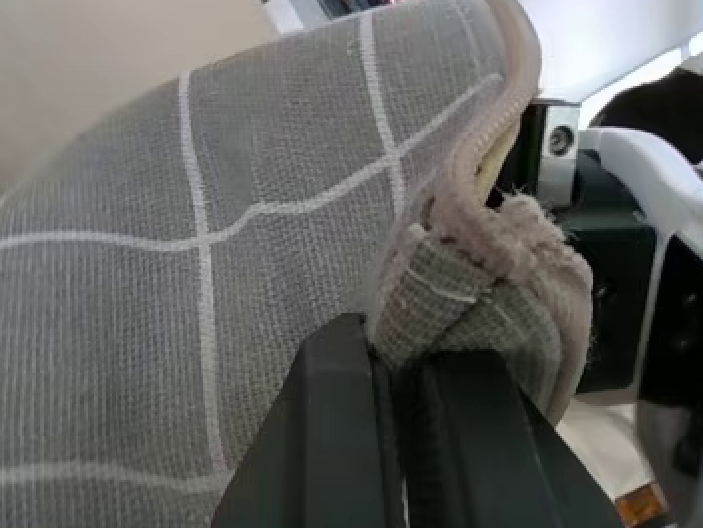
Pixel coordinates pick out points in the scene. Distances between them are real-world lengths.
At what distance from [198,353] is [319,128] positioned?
0.047 meters

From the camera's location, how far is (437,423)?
7.0 centimetres

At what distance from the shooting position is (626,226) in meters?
0.143

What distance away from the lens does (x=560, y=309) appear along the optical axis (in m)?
0.079

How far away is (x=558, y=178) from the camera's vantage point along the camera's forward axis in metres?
0.158

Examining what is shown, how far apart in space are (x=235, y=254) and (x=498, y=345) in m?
0.056

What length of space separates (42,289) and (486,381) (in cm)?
7.1

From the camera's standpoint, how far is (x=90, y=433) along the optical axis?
10.4cm

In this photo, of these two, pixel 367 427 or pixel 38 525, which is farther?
pixel 38 525

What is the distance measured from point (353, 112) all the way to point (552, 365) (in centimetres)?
6.9

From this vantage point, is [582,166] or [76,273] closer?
[76,273]

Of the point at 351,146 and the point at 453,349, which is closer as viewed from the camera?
the point at 453,349

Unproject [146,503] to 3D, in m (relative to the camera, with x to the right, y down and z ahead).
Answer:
(-0.027, 0.032, 0.103)

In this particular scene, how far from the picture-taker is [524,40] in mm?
134

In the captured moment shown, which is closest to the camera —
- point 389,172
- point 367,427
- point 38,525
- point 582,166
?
point 367,427

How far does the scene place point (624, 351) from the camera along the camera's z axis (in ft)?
0.482

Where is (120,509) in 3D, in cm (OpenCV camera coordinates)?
(-3.1, 3.3, 10.2)

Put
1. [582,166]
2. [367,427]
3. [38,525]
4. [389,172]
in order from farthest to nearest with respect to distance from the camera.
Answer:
[582,166] → [389,172] → [38,525] → [367,427]

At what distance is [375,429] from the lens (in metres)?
0.067

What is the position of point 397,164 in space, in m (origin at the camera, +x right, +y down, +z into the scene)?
(0.007, -0.016, 0.128)

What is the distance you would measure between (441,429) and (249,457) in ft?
0.055

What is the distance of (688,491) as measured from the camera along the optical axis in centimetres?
12.2
